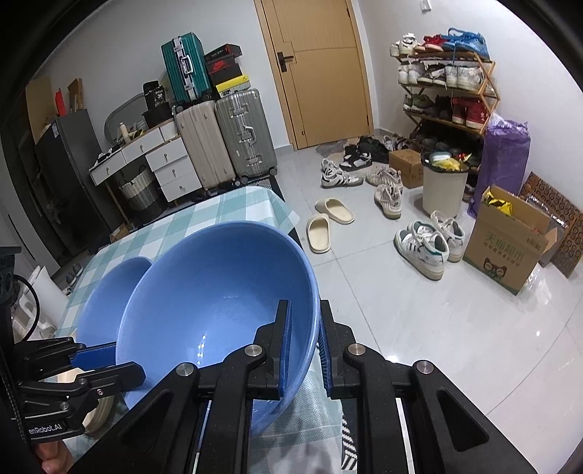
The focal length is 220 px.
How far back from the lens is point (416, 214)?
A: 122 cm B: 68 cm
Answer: A
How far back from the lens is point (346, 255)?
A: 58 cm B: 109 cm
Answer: B
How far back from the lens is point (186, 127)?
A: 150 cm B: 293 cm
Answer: A
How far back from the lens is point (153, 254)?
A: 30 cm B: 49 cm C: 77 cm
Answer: B
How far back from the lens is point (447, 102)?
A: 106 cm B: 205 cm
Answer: A
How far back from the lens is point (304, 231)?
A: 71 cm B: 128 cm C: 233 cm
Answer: B
